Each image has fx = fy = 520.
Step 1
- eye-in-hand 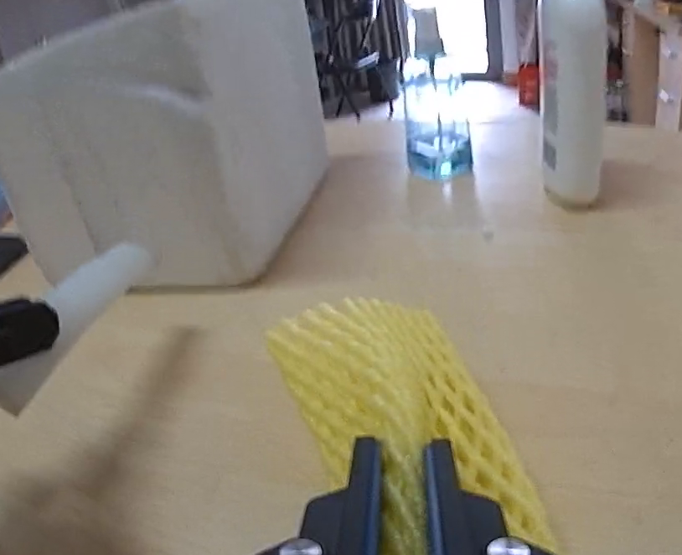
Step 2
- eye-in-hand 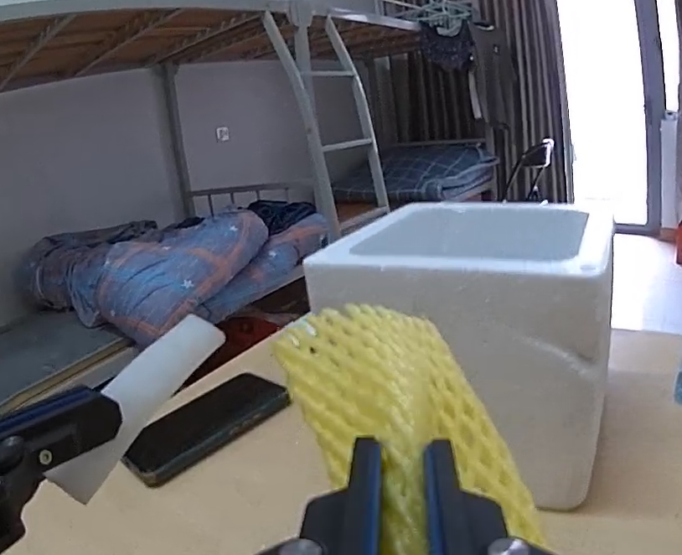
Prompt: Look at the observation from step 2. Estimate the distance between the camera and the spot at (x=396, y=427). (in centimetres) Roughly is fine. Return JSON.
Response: {"answer_cm": 12}

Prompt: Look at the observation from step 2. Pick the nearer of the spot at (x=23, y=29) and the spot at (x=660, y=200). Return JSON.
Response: {"answer": "spot at (x=23, y=29)"}

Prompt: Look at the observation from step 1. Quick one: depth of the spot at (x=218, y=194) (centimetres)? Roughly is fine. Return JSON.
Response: {"answer_cm": 25}

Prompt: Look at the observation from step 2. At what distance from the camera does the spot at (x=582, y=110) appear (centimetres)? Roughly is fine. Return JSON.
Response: {"answer_cm": 333}

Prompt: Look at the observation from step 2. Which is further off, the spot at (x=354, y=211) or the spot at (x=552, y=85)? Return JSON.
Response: {"answer": "spot at (x=552, y=85)"}

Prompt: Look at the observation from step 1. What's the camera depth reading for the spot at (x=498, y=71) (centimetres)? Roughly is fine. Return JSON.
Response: {"answer_cm": 341}

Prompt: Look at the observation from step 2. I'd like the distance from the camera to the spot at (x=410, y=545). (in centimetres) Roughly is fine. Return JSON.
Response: {"answer_cm": 10}

